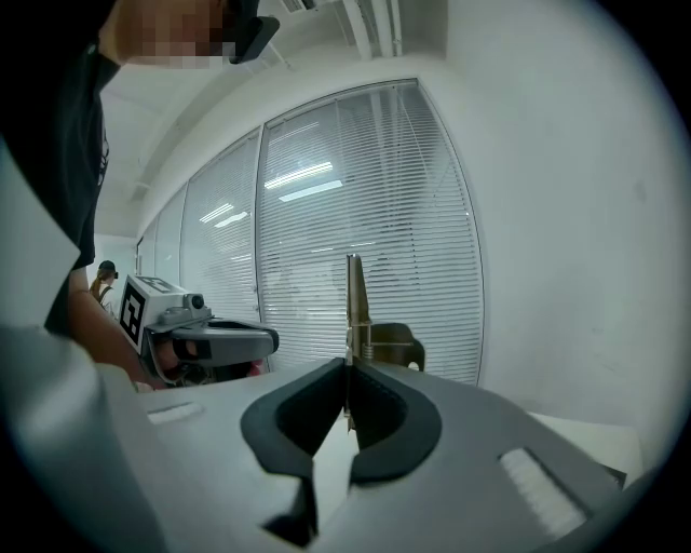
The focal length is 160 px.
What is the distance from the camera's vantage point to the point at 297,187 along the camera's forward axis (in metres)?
0.808

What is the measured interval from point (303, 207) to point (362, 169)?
352 millimetres

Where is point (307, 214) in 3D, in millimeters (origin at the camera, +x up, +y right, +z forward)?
(314, -194, 789)

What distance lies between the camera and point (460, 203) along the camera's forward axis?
0.585 m

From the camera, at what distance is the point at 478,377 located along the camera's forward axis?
54.3cm

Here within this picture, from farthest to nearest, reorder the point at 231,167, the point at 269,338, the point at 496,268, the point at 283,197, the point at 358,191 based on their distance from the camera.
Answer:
the point at 231,167 > the point at 283,197 > the point at 358,191 > the point at 496,268 > the point at 269,338

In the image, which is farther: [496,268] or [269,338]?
[496,268]

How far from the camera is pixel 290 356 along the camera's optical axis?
0.824 meters

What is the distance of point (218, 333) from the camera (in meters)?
0.129

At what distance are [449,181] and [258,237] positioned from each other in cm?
102.9

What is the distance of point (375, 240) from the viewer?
69.7cm

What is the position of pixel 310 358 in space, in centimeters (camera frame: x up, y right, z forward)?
(-42.9, -18.2, 79.2)

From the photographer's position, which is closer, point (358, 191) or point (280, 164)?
point (358, 191)

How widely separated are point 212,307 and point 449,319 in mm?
1507

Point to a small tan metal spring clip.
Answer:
[355, 297]

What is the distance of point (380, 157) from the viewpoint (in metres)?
0.682

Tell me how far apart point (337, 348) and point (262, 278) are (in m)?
0.558

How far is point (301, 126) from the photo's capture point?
2.660 feet
